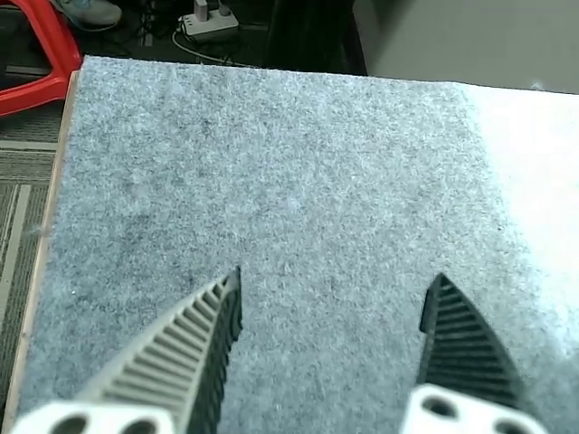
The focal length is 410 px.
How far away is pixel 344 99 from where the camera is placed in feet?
0.89

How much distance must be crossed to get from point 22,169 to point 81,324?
973mm

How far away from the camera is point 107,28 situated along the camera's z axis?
46.22 inches

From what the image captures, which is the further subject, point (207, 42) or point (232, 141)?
point (207, 42)

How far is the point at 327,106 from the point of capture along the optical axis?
0.883 ft

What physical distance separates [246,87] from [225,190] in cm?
7.4

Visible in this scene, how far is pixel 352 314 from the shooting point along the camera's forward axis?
8.97 inches

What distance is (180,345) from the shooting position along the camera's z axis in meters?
0.09

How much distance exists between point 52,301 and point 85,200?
0.175 feet

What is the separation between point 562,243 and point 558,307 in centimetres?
4.2

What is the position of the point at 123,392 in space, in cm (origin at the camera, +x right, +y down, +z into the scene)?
(-3.1, 3.5, 8.1)

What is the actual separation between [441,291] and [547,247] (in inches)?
7.82

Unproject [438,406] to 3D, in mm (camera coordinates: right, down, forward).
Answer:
(28, 34, 74)

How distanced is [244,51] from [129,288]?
115.1cm

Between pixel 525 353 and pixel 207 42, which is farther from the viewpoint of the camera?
pixel 207 42

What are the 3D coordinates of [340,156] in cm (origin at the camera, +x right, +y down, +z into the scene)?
(3.7, -3.7, 26.1)

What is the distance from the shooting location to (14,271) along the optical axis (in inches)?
36.27

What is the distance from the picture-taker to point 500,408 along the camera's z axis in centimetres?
7.4

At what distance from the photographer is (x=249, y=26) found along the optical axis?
49.37 inches

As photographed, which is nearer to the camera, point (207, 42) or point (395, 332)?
point (395, 332)

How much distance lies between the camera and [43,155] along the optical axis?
3.339 feet
